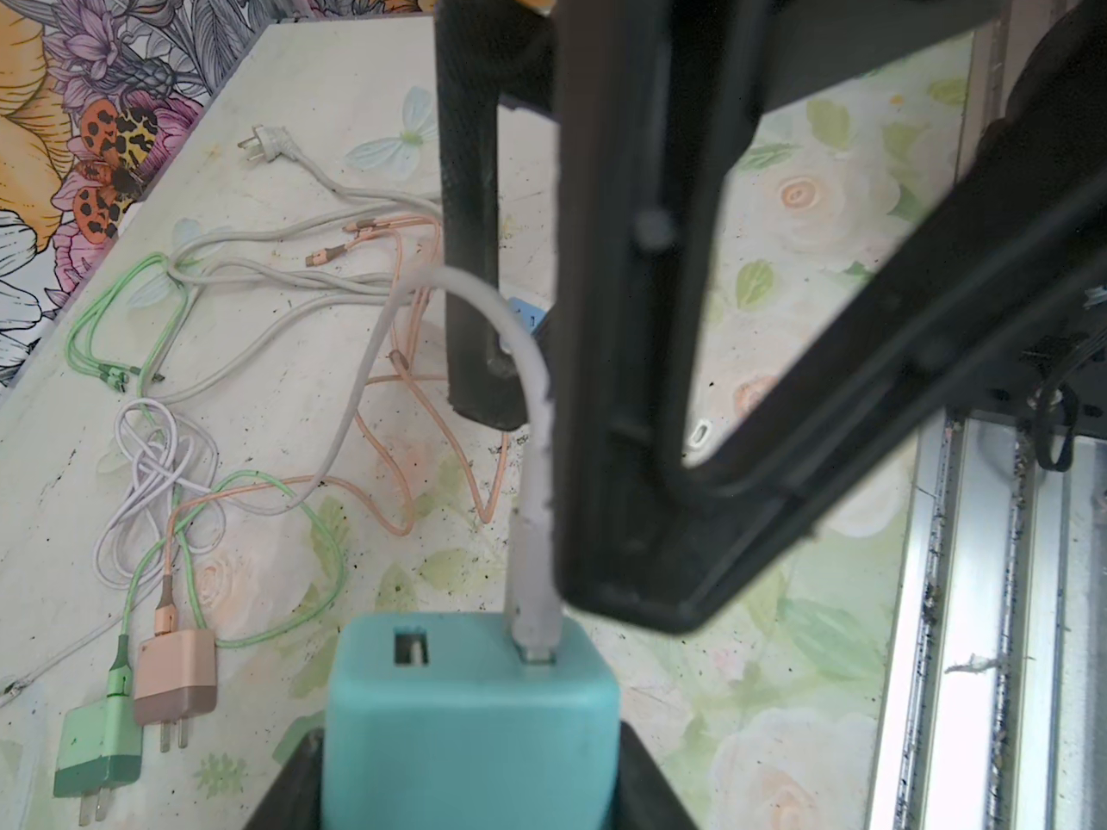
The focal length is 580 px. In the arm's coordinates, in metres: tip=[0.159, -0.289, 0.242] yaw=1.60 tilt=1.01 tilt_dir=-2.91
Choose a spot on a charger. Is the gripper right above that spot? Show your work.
Charger: pixel (468, 829)
Where the gripper would land: (463, 769)
Error right in the picture ≈ 0.005 m
Error up in the picture ≈ -0.007 m
Picture right, in the arm's axes = (cos(yaw), sin(yaw)) = (cos(1.60), sin(1.60)) = (-0.029, 1.000)
Picture up, in the arm's axes = (-sin(yaw), cos(yaw)) = (-1.000, -0.029)
Move = error right · picture right + error up · picture up = 0.005 · (-0.029, 1.000) + (-0.007) · (-1.000, -0.029) = (0.007, 0.005) m
Goal = tip + move = (0.159, -0.289) + (0.007, 0.005) = (0.166, -0.284) m
Length of the move = √(0.007² + 0.005²) = 0.009 m
Lined up (within 0.02 m)? 0.009 < 0.02, so yes
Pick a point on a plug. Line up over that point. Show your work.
Plug: pixel (534, 625)
Where the gripper would land: (463, 769)
Error right in the picture ≈ 0.016 m
Error up in the picture ≈ 0.016 m
Picture right, in the arm's axes = (cos(yaw), sin(yaw)) = (cos(1.60), sin(1.60)) = (-0.029, 1.000)
Picture up, in the arm's axes = (-sin(yaw), cos(yaw)) = (-1.000, -0.029)
Move = error right · picture right + error up · picture up = 0.016 · (-0.029, 1.000) + 0.016 · (-1.000, -0.029) = (-0.016, 0.016) m
Goal = tip + move = (0.159, -0.289) + (-0.016, 0.016) = (0.143, -0.273) m
Length of the move = √((-0.016)² + 0.016²) = 0.023 m
Lined up already (within 0.02 m)? 0.023 ≥ 0.02, so no
